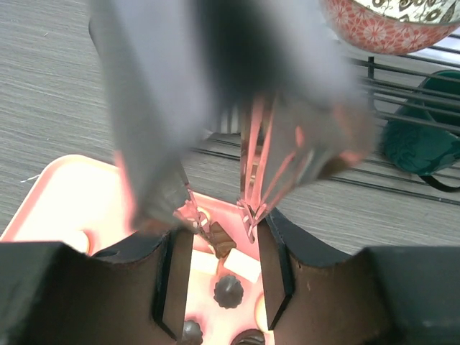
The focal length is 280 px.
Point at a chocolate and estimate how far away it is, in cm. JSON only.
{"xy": [228, 291], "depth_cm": 26.8}
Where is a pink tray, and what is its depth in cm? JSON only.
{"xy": [75, 197], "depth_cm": 31.3}
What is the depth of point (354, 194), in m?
0.337
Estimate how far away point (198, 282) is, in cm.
28.6
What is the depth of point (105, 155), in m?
0.340
